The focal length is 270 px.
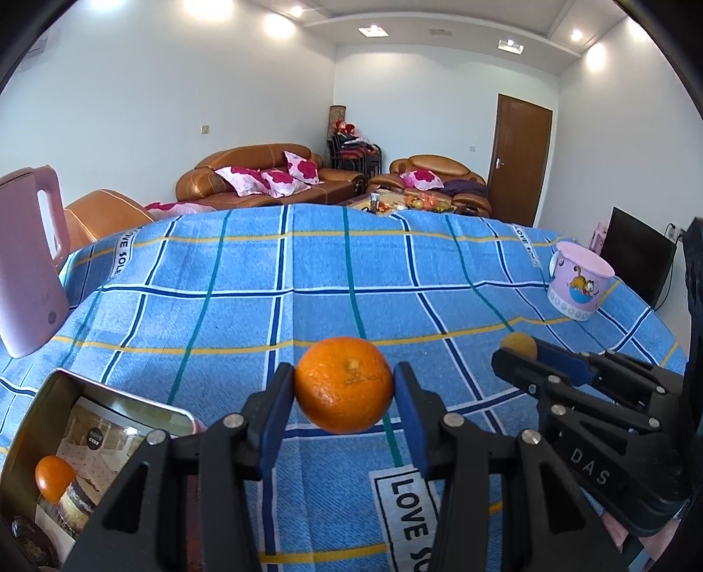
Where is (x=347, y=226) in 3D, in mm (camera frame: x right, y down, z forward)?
(4, -92, 322)

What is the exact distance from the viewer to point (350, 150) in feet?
10.965

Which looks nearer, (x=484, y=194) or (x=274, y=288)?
(x=274, y=288)

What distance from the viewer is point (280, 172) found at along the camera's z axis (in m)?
2.351

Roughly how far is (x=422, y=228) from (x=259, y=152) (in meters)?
2.698

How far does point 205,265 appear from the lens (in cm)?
27.9

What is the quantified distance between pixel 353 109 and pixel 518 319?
14.580 feet

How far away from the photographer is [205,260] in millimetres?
282

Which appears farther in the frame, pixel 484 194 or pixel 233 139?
pixel 484 194

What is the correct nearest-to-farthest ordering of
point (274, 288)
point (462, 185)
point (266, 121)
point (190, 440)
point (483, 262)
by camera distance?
1. point (190, 440)
2. point (274, 288)
3. point (483, 262)
4. point (266, 121)
5. point (462, 185)

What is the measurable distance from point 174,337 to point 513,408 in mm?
296

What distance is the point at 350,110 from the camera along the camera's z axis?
11.479 ft

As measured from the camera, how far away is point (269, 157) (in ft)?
8.186

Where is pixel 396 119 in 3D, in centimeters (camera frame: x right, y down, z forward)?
(79.4, -272.9, 333.0)

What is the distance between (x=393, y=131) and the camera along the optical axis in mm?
3442

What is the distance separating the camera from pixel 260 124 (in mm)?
2490

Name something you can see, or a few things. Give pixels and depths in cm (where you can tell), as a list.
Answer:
- open tin [62, 421]
- blue checked tablecloth [308, 317]: 24.2 cm
- orange [344, 384]: 10.3 cm

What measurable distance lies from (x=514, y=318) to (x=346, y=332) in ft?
0.605
